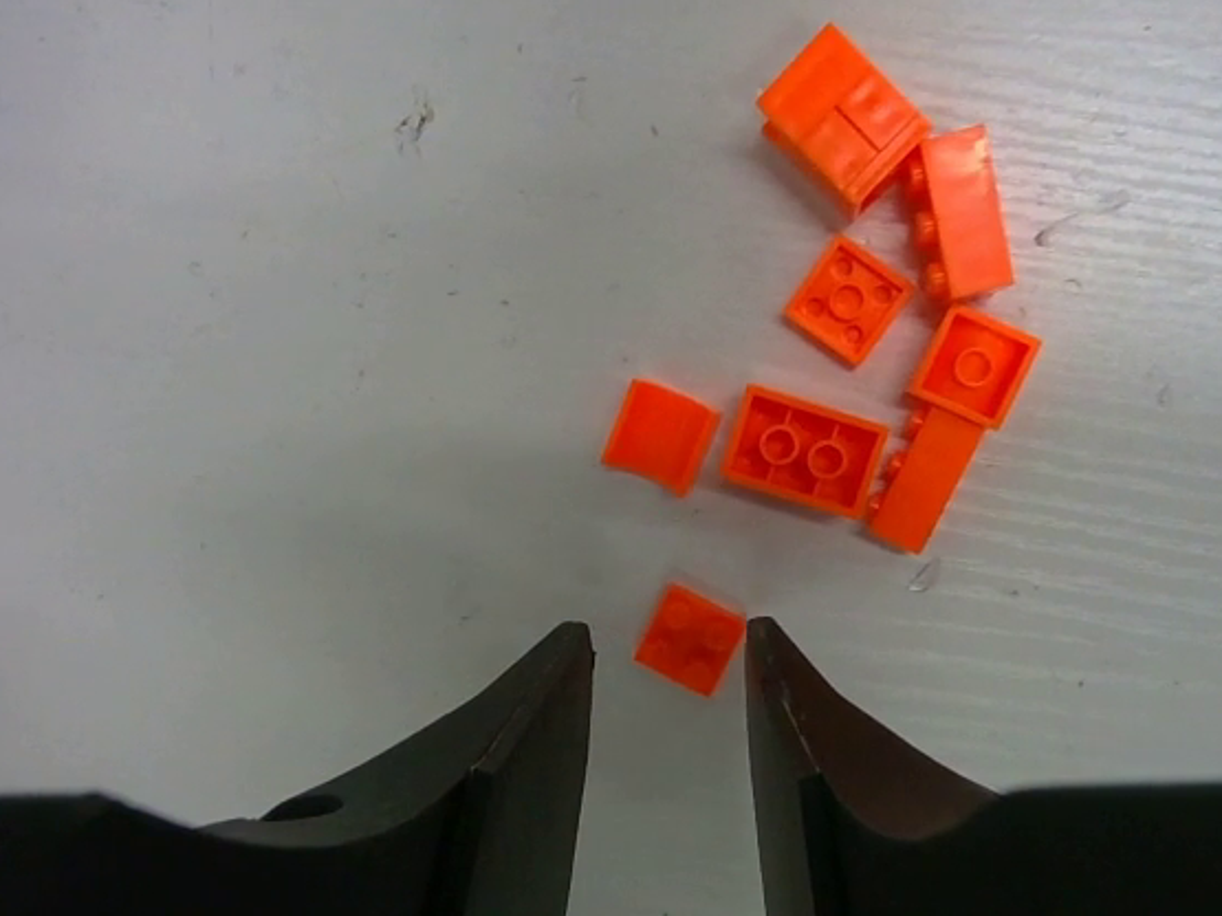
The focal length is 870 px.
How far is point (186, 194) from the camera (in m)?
0.160
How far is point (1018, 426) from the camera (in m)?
0.148
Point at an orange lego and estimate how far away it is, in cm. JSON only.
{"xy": [853, 293], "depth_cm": 14.6}
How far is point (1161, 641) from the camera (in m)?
0.151
